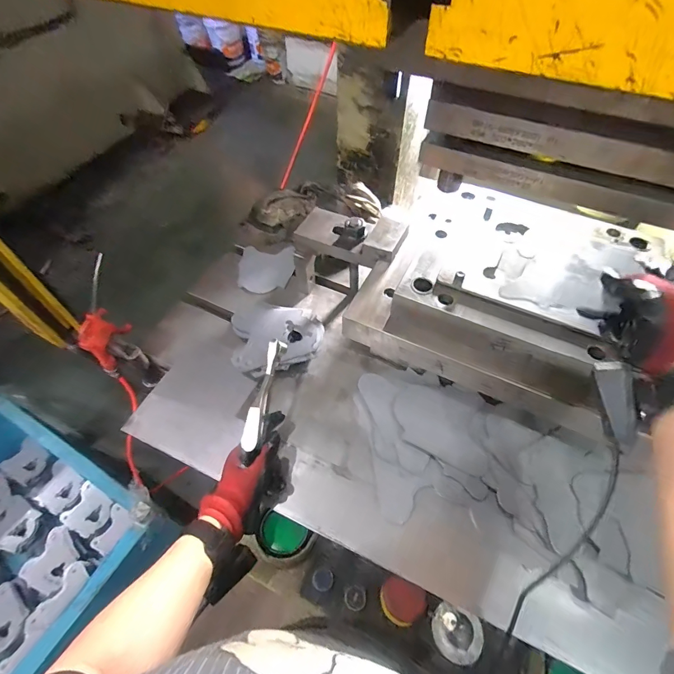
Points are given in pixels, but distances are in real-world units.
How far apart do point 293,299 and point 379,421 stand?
317mm

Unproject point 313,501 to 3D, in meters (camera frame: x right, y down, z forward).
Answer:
(-0.033, 0.233, 0.542)

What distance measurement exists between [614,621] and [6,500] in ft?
5.220

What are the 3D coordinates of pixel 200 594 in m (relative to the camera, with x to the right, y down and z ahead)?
(-0.147, 0.279, 0.414)

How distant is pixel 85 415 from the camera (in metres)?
1.634

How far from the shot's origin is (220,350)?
0.681 meters

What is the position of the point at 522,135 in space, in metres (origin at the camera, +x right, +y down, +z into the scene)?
(0.147, -0.159, 0.303)

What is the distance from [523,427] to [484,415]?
5.7 centimetres

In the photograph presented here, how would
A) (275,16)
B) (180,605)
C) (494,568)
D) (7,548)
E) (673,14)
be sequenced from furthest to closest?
(7,548) → (494,568) → (180,605) → (275,16) → (673,14)

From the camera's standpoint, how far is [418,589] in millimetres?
537

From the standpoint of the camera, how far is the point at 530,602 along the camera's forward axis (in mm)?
492

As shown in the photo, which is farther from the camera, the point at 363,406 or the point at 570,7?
the point at 363,406

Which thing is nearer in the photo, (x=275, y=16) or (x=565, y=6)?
(x=565, y=6)

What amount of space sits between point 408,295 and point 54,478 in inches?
53.47

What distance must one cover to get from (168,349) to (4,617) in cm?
104.0

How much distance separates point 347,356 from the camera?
2.239ft

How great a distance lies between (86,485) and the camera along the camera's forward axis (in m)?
1.222

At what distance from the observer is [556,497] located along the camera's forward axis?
0.502 metres

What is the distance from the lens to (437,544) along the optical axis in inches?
20.85

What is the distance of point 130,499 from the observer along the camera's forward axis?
102.4 cm

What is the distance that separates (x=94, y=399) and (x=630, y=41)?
1.928 meters

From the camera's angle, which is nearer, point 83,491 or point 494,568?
point 494,568

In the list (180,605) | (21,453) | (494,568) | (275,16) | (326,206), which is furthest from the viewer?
(21,453)
